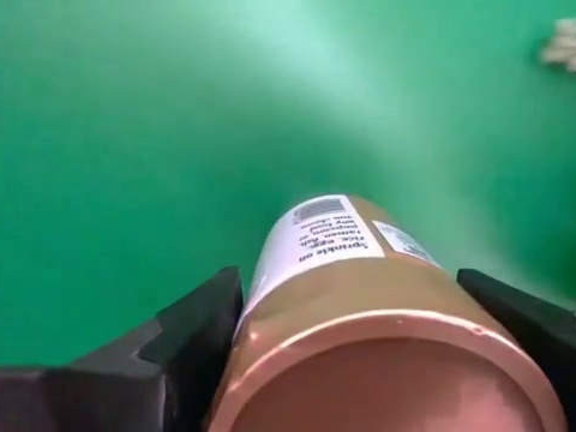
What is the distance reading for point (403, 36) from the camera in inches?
5.99

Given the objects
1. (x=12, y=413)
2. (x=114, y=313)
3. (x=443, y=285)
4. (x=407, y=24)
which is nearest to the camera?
(x=12, y=413)

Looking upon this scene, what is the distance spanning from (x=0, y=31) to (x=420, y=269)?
17.9cm

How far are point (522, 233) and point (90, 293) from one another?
0.196 meters

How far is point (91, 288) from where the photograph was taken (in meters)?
0.179

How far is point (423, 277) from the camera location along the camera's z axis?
0.235 ft

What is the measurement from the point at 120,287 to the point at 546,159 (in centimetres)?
19.5

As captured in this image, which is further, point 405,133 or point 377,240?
point 405,133

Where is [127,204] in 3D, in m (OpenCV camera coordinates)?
(-0.068, -0.005, 0.171)

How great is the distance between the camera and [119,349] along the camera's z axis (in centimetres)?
6.4

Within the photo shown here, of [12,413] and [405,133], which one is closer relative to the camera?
[12,413]

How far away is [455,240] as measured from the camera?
6.65 inches

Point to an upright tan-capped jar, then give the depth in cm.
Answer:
[377, 324], 5.8 cm

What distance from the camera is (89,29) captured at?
0.156m

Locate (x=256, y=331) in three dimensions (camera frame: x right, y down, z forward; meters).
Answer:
(-0.005, 0.020, 0.068)

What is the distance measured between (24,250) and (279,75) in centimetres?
13.4

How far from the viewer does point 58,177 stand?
169mm

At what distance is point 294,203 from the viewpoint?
168 millimetres
